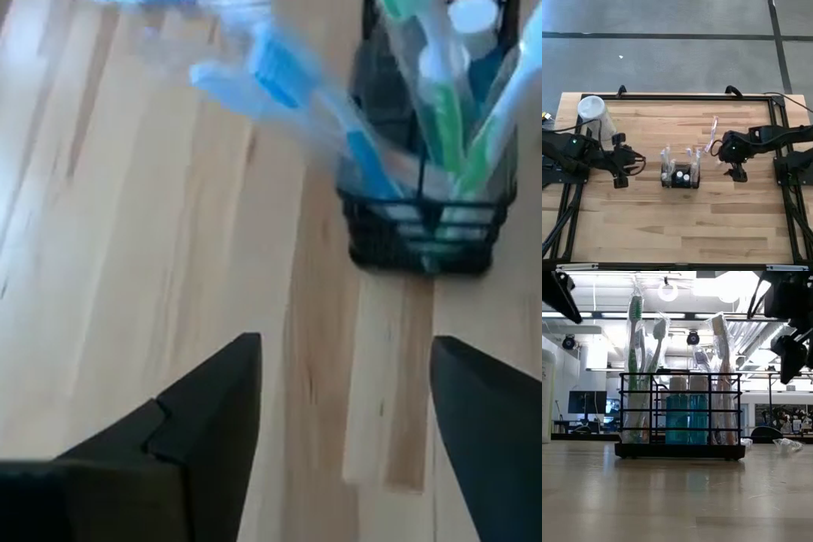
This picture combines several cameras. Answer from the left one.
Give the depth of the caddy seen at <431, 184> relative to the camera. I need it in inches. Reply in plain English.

From the lens, the caddy seen at <431, 184> is about 8.9 in away.

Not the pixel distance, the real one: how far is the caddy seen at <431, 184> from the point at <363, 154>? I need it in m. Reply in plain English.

From the caddy seen at <431, 184> to the point at <363, 154> it is 0.038 m.

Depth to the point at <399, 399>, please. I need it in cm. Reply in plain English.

The point at <399, 399> sits 28.2 cm from the camera.

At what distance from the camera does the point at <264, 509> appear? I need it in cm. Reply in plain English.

The point at <264, 509> appears at a camera distance of 28.2 cm.

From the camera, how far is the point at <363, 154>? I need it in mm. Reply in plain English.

Looking through the camera, the point at <363, 154> is about 211 mm away.

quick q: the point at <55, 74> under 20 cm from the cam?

No

